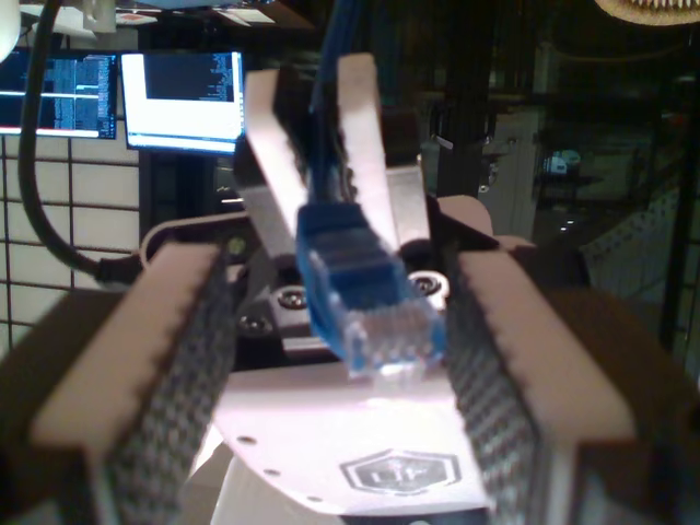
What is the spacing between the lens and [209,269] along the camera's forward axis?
0.363 ft

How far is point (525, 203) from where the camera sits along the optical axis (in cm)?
274.0

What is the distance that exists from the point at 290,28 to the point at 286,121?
2151 millimetres

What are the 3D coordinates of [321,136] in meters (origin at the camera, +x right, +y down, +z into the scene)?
(-0.007, -0.036, 0.183)

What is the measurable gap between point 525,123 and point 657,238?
0.680m

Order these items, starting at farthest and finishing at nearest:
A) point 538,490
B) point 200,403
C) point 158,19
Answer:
point 158,19, point 200,403, point 538,490

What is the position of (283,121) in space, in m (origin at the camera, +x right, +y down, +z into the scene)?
(-0.016, -0.037, 0.170)

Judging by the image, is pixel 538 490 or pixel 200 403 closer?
pixel 538 490

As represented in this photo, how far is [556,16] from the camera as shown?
2540mm

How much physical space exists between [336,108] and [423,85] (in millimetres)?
2450

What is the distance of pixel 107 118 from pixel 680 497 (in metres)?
2.379

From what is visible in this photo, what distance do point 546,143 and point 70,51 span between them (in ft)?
5.822

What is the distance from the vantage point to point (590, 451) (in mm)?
70

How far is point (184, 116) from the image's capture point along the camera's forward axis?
7.022ft

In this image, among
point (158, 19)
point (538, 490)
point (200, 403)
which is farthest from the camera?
point (158, 19)

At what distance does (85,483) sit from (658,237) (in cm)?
282.0

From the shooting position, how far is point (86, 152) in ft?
8.336

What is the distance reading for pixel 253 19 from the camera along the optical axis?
2.036 meters

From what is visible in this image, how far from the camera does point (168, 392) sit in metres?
0.084

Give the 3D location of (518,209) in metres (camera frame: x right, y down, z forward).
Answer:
(0.708, -0.237, 2.752)

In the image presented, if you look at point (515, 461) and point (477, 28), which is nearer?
point (515, 461)

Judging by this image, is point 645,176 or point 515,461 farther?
point 645,176

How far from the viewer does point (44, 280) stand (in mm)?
2884
